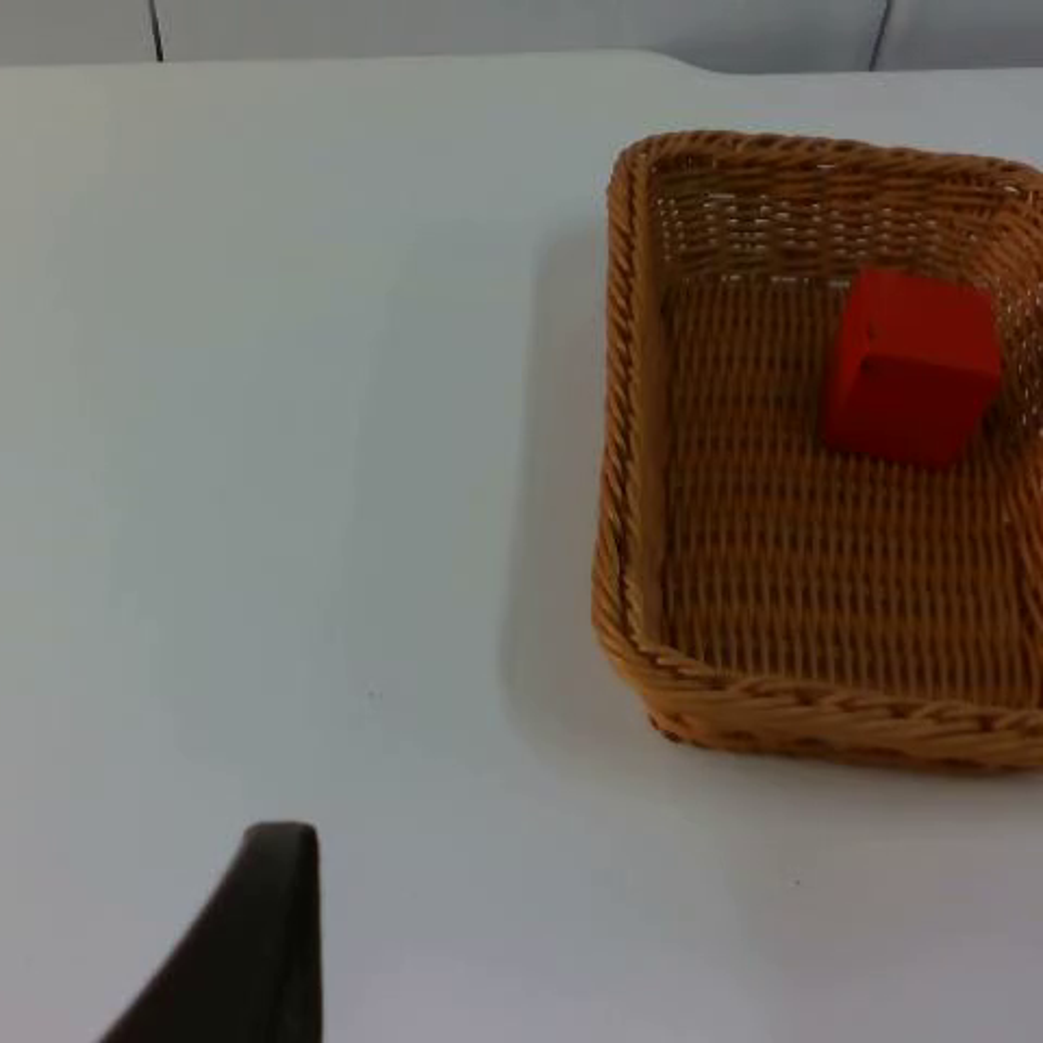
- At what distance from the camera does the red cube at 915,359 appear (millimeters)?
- 484 mm from the camera.
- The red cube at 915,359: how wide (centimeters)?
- My estimate is 6.2 cm.
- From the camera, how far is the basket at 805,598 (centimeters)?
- 48.4 cm, roughly.
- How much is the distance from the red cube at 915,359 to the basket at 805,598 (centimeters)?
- My estimate is 9.5 cm.
